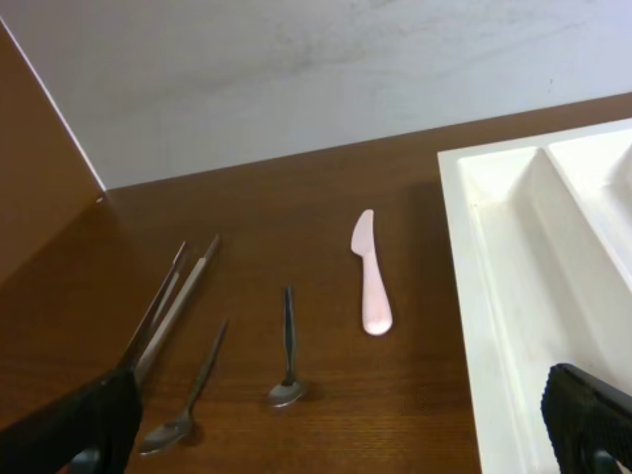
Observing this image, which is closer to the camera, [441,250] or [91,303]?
[441,250]

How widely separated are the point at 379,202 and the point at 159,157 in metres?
0.38

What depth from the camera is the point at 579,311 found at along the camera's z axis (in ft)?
0.89

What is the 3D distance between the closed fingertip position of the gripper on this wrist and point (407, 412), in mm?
180

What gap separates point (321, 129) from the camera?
0.59 m

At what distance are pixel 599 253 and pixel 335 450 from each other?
19.6 cm

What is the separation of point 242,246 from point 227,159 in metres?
0.23

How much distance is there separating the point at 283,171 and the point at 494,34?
0.31m

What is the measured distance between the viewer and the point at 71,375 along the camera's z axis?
371 mm

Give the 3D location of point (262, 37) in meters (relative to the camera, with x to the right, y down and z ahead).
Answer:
(-0.066, -0.250, 0.539)

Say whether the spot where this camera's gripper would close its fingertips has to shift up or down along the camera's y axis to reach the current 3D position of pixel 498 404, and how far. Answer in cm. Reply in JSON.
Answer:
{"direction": "down", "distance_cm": 4.0}

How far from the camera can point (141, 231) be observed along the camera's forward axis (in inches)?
22.16

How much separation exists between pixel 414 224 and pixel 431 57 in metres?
0.24

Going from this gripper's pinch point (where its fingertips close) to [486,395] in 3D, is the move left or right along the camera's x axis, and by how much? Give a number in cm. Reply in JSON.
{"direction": "right", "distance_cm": 7.1}

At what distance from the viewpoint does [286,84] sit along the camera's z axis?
1.860 ft

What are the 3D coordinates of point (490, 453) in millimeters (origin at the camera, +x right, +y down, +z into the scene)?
(70, 87, 166)

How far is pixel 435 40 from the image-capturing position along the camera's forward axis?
0.51 metres

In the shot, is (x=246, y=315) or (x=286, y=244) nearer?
(x=246, y=315)

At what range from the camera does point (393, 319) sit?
315 mm

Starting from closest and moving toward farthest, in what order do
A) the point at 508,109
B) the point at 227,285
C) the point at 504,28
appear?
the point at 227,285 → the point at 504,28 → the point at 508,109

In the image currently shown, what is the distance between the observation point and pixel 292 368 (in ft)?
1.00

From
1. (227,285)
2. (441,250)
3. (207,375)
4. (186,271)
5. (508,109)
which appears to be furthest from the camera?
(508,109)

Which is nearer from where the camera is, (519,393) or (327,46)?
(519,393)

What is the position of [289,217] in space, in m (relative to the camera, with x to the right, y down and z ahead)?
(-0.029, -0.021, 0.483)

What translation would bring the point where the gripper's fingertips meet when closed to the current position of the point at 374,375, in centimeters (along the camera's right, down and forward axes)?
(3.3, 5.8, 18.5)

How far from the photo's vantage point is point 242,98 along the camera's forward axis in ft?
1.93

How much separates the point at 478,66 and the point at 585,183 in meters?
0.22
